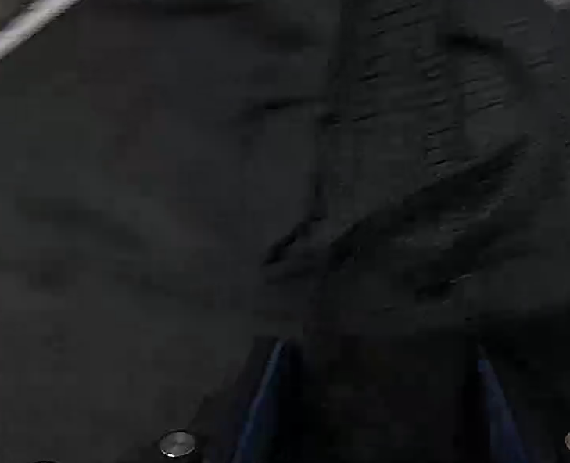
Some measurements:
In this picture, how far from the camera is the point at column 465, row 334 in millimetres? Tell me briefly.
Around 121 mm.
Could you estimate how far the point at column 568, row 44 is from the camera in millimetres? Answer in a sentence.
I'd say 146 mm.
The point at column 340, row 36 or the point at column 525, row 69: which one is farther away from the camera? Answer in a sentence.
The point at column 340, row 36 is farther.
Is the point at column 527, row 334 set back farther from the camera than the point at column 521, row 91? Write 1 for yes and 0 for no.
0
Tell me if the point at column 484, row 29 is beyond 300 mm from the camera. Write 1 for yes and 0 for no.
0
